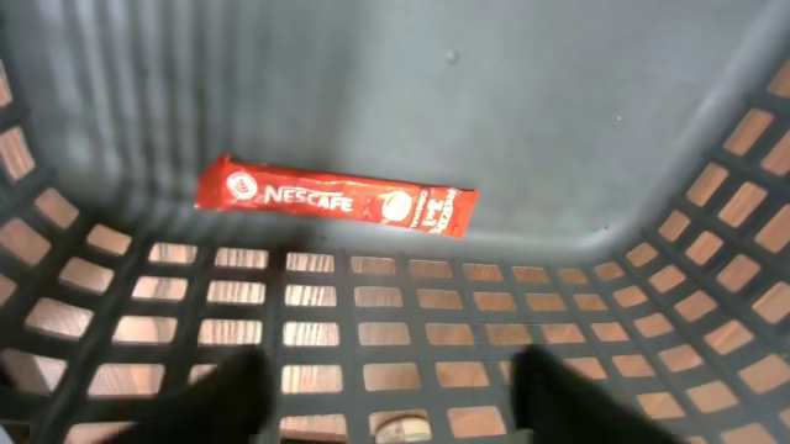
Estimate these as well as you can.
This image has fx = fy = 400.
Should the end effector go left or right so it's aligned with the basket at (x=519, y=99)?
Answer: Right.
How far past the fingertips, in the pointing direction, is the Nescafe sachet in mm?
Answer: 137 millimetres.
In the wrist cam, what up/down offset separates the end effector's pointing axis from the basket in mm?
Answer: 38 millimetres up.
What's the distance from my viewpoint to the basket in mm?
Answer: 213 millimetres.
how far left-right is the Nescafe sachet relative to the hand
Measure in mm.
Answer: 34 millimetres left.
